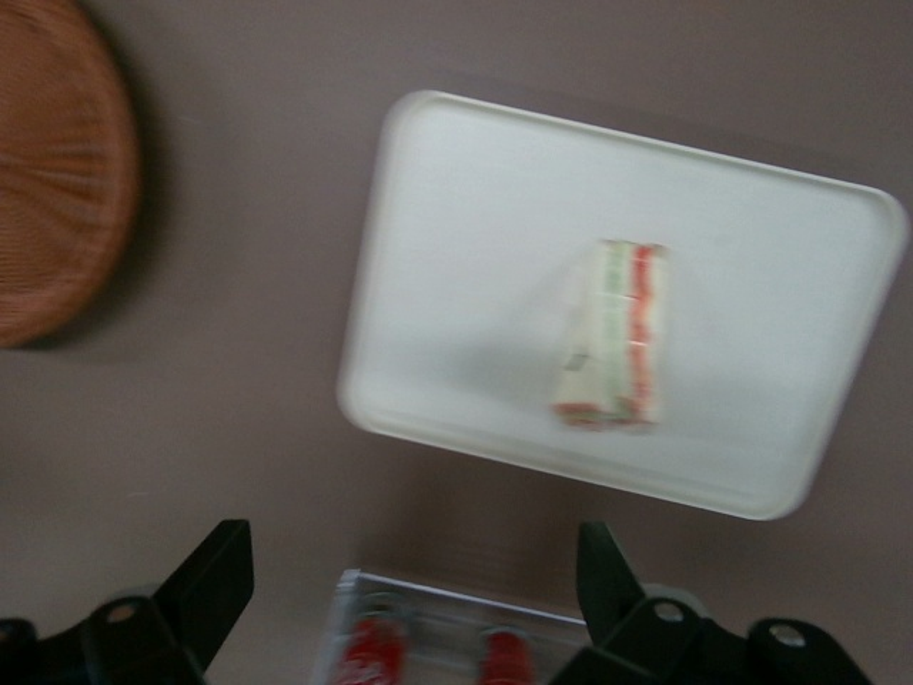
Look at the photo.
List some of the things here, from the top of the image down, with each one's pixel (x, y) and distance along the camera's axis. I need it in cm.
- brown wicker basket: [69, 154]; 42.7 cm
- white plastic tray: [482, 217]; 41.4 cm
- clear plastic container: [447, 630]; 49.4 cm
- red bottle: [374, 654]; 42.8 cm

